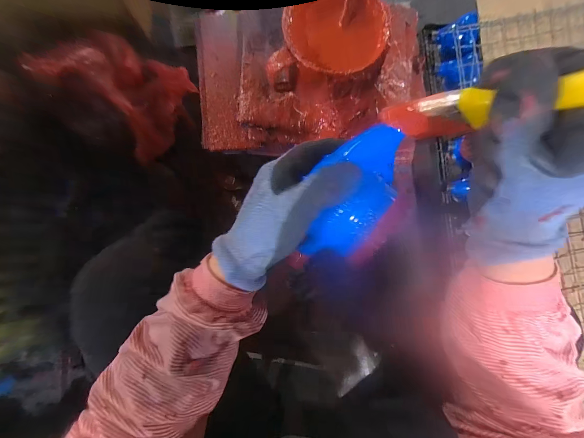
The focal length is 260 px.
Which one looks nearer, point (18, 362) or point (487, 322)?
point (487, 322)

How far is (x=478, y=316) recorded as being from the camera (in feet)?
0.68

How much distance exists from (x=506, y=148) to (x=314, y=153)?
131mm

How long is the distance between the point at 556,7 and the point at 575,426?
76.6 centimetres

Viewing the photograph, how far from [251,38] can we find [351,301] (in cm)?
62.9

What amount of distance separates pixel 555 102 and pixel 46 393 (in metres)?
0.90

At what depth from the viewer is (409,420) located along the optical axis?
34.4 centimetres

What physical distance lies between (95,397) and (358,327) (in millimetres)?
613

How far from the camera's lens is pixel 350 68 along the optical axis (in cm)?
32.7

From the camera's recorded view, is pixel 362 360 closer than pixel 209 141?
No

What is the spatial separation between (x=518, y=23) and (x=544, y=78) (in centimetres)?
62.2

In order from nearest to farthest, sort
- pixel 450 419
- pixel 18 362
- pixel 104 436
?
pixel 104 436 → pixel 450 419 → pixel 18 362

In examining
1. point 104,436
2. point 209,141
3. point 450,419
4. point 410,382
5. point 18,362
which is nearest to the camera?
point 104,436

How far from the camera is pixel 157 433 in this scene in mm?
209

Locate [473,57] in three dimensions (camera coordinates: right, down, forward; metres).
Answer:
(0.373, -0.333, 0.539)

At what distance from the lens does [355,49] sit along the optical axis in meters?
0.34

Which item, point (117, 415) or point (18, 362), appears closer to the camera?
point (117, 415)

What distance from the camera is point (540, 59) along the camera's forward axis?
0.13 metres

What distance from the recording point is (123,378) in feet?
0.69

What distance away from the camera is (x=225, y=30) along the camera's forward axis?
44.8 centimetres

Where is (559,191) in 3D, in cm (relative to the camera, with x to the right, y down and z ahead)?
(14.8, -1.5, 14.5)

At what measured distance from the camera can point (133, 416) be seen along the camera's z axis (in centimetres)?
20.5

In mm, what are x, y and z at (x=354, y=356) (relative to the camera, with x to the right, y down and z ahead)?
(168, 367, 696)
